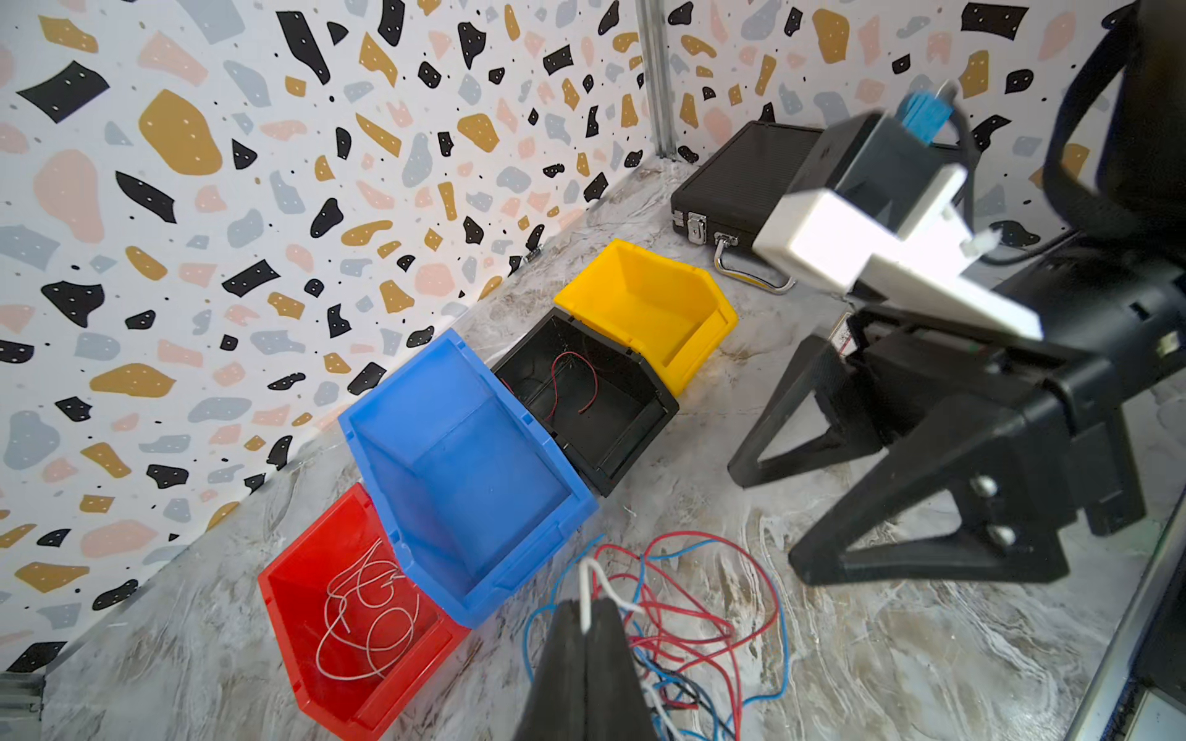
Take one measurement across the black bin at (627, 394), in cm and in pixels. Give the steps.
Actual span ≈ 18.0 cm
Opposite edges: (529, 331), (643, 450)
Span in pixels = sqrt((643 - 529)^2 + (450 - 331)^2) = 165 px
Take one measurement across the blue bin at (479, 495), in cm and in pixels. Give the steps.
Actual span ≈ 24.4 cm
Opposite edges: (373, 390), (537, 570)
Span in pixels = sqrt((537 - 373)^2 + (570 - 390)^2) = 244 px
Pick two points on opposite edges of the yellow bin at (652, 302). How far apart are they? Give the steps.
Actual span ≈ 18.4 cm
Opposite edges: (595, 259), (712, 350)
Span in pixels = sqrt((712 - 595)^2 + (350 - 259)^2) = 148 px
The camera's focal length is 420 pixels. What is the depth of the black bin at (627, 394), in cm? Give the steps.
Distance from the camera = focal length * actual span / span in pixels = 420 * 18.0 / 165 = 45.8 cm
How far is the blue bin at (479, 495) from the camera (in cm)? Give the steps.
Distance from the camera = focal length * actual span / span in pixels = 420 * 24.4 / 244 = 42.0 cm
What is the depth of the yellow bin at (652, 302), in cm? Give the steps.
Distance from the camera = focal length * actual span / span in pixels = 420 * 18.4 / 148 = 52.2 cm
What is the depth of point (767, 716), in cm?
30.6
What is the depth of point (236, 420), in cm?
53.0
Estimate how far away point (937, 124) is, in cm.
13.7
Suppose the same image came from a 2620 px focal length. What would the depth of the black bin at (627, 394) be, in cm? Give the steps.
Distance from the camera = focal length * actual span / span in pixels = 2620 * 18.0 / 165 = 285.8 cm
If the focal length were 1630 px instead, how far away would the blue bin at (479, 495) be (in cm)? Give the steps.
Distance from the camera = focal length * actual span / span in pixels = 1630 * 24.4 / 244 = 163.0 cm
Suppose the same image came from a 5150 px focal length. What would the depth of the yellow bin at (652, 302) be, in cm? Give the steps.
Distance from the camera = focal length * actual span / span in pixels = 5150 * 18.4 / 148 = 640.3 cm
